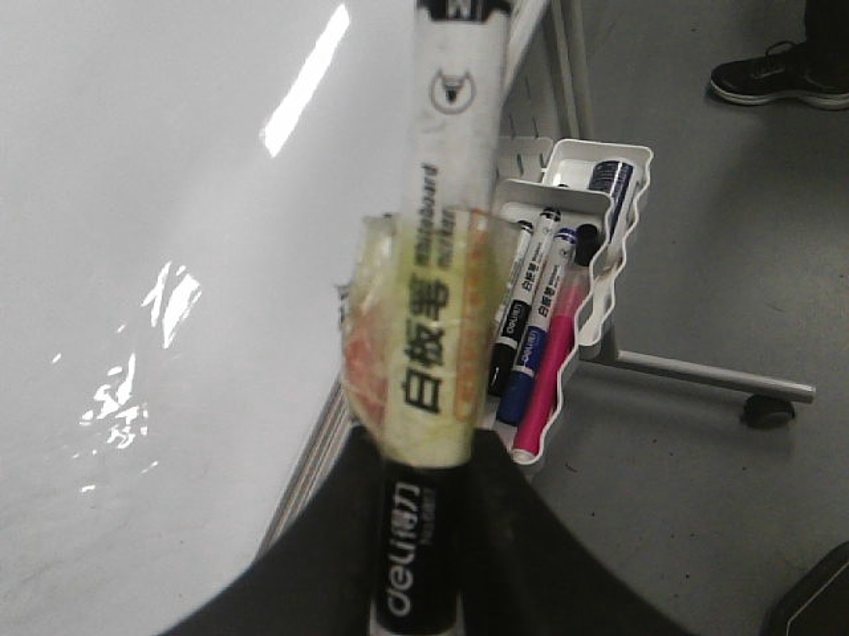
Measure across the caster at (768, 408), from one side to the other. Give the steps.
Actual size ≈ 5.2 cm
Edge pixels: (768, 396), (768, 429)
Apparent size = 429 − 396 = 33 px
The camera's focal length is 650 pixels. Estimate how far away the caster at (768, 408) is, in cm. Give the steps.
Distance = focal length × actual size / apparent size = 650 × 5.2 / 33 = 102.4 cm
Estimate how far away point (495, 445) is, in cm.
10.6
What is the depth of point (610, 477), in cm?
102.9
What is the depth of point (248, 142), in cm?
25.1
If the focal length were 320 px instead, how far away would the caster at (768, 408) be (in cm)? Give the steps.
Distance = focal length × actual size / apparent size = 320 × 5.2 / 33 = 50.4 cm
